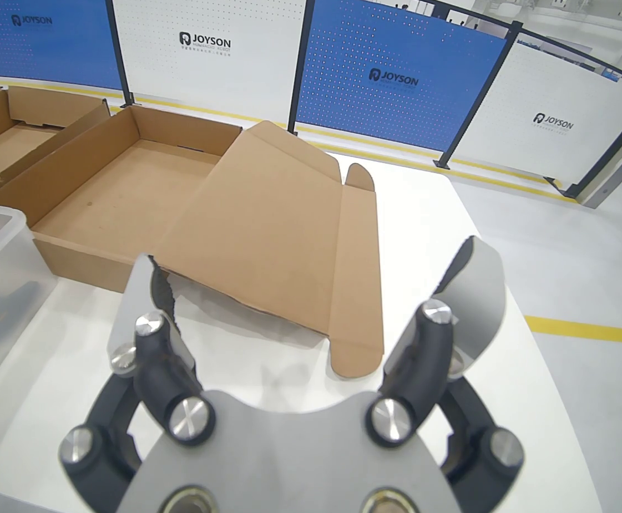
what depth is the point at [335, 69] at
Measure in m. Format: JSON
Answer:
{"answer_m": 1.956}
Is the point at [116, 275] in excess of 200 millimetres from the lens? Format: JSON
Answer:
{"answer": true}
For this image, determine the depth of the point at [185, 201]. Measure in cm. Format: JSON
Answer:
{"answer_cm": 39.2}
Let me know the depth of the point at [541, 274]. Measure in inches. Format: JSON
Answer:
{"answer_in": 65.0}
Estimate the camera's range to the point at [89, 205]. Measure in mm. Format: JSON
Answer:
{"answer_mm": 350}
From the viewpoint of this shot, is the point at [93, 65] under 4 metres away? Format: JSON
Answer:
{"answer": true}
